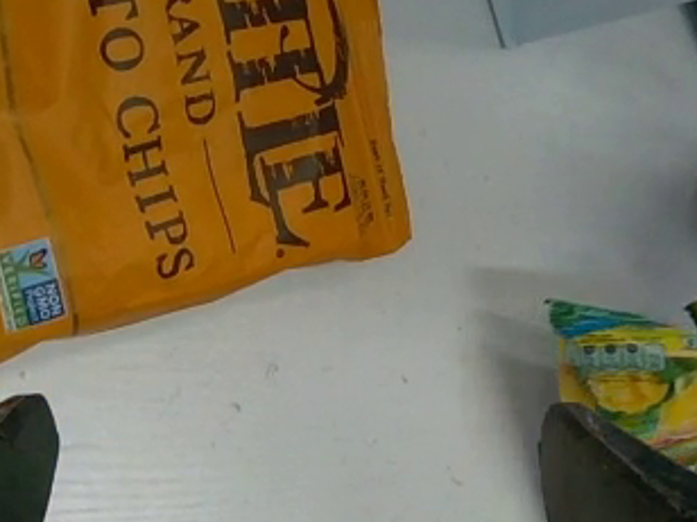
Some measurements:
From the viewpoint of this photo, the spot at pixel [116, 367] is 29.6 cm away.
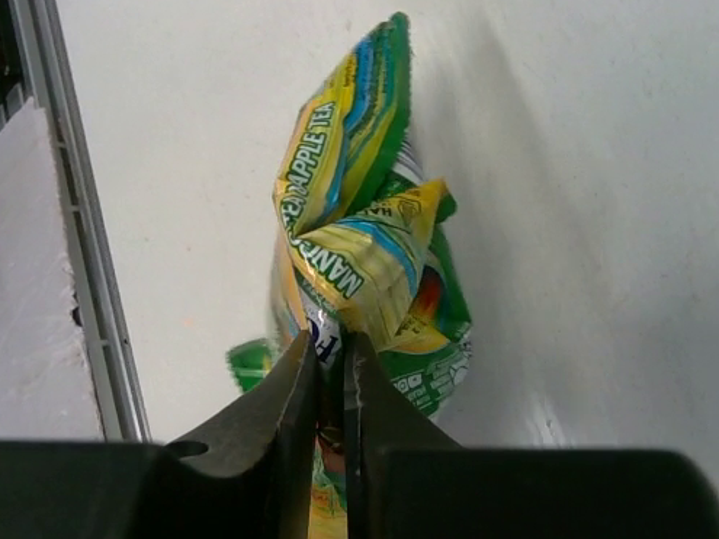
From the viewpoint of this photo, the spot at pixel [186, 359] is 30.4 cm away.
